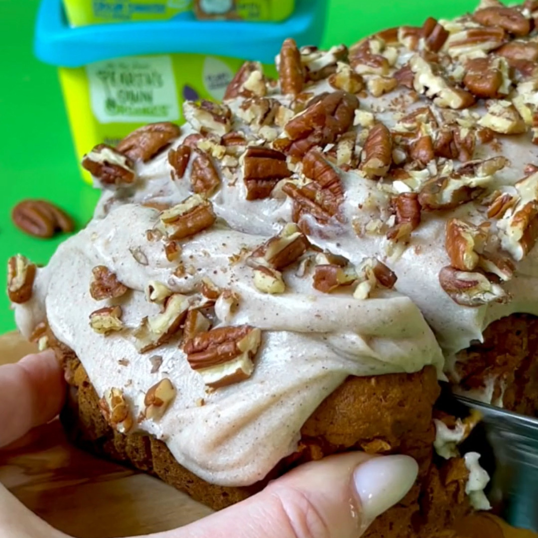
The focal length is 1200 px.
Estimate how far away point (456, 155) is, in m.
0.33
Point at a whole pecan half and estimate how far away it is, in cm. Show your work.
Position in the image: (223, 354)
Edges: (190, 364), (261, 342)
Size in pixels = √((261 - 190)² + (364 - 342)²) = 74 px
True size ≈ 1.8 cm
Distance from the camera = focal length · true size / size in pixels = 1200 · 1.8 / 74 = 29.2 cm
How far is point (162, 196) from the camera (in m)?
0.35
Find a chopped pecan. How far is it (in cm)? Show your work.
Position in the image: (319, 123)
Edges: (280, 150), (356, 98)
Size in pixels = √((356 - 280)² + (150 - 98)²) = 92 px
True size ≈ 2.6 cm
Distance from the camera = focal length · true size / size in pixels = 1200 · 2.6 / 92 = 33.9 cm
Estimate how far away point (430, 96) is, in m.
0.35
